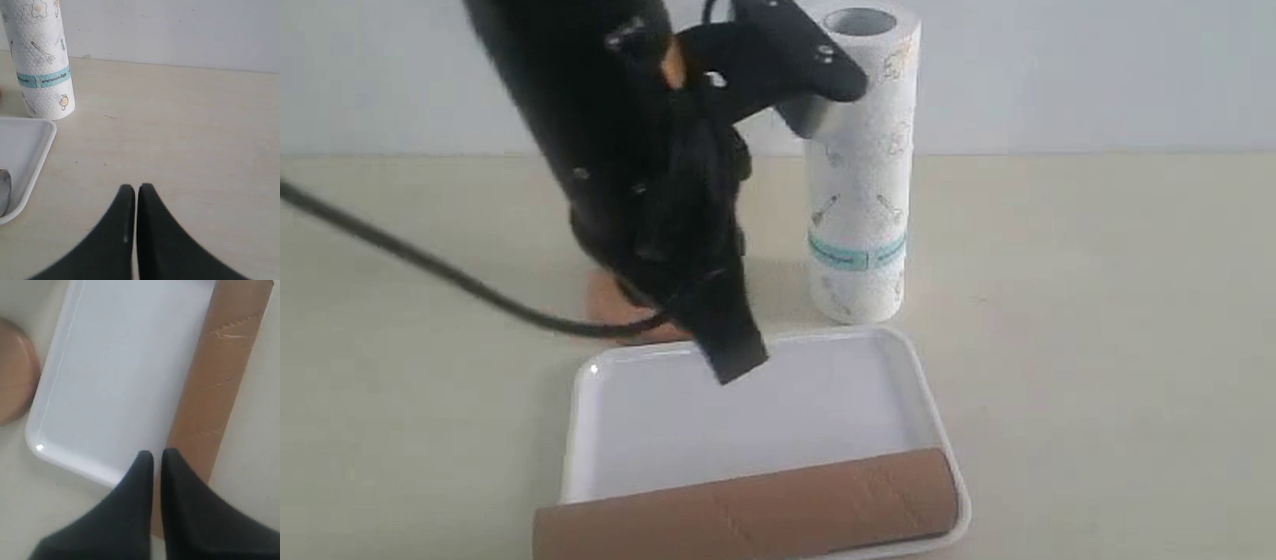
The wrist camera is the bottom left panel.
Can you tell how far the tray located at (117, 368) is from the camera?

30.4 centimetres from the camera.

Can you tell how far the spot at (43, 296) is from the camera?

31.2 centimetres from the camera.

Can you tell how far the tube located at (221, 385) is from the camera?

23.1 centimetres from the camera.

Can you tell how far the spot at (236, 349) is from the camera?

22.5 centimetres from the camera.

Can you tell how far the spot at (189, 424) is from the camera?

24.2 centimetres from the camera.

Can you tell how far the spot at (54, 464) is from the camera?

33.9 centimetres from the camera.

